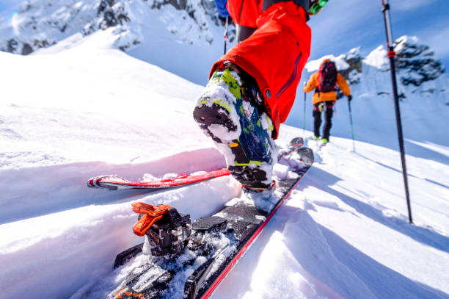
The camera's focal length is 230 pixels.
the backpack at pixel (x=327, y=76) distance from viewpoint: 385.6 cm
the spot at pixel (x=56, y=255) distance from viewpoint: 79.9 cm
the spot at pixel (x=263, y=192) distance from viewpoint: 124.6 cm
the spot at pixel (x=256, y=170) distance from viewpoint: 112.2 cm
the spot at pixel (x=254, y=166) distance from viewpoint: 110.9 cm
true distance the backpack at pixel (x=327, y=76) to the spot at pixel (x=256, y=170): 342.0 cm
